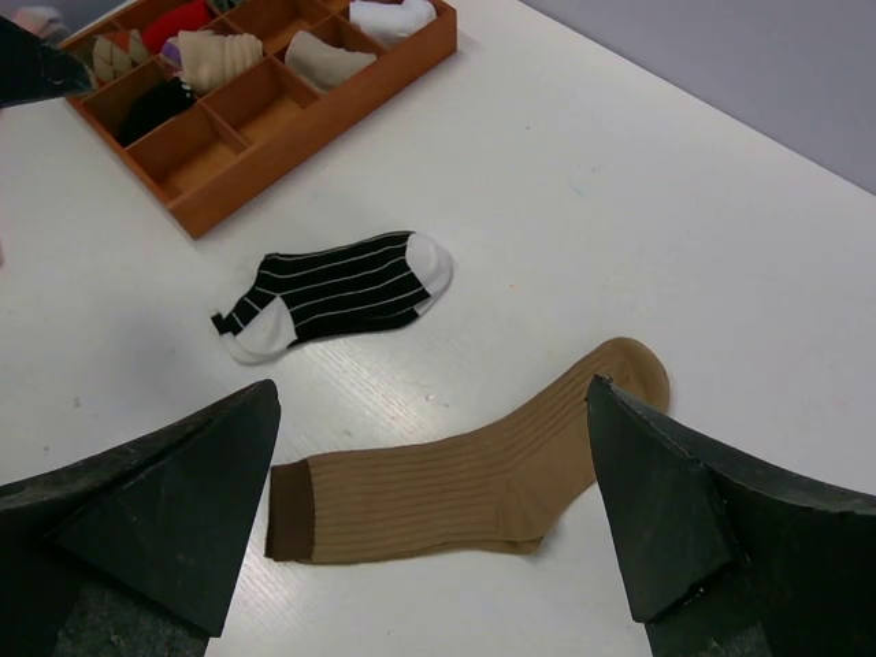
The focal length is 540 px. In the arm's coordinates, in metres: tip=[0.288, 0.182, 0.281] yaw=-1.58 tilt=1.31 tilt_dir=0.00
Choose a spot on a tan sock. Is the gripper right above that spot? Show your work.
Tan sock: at (490, 489)
Going straight down, the gripper lands at: (458, 507)
Gap right in the picture: about 0.024 m
Gap up in the picture: about 0.013 m
Picture right, in the arm's axes = (cos(yaw), sin(yaw)) = (cos(-1.58), sin(-1.58)) = (-0.009, -1.000)
Picture up, in the arm's axes = (-sin(yaw), cos(yaw)) = (1.000, -0.009)
Move = gap right * picture right + gap up * picture up = 0.024 * (-0.009, -1.000) + 0.013 * (1.000, -0.009) = (0.013, -0.024) m
Goal = tip + move = (0.288, 0.182) + (0.013, -0.024) = (0.301, 0.158) m
Distance to move = sqrt(0.013^2 + (-0.024)^2) = 0.027 m
Lined up (within 0.02 m)? 0.027 >= 0.02, so no
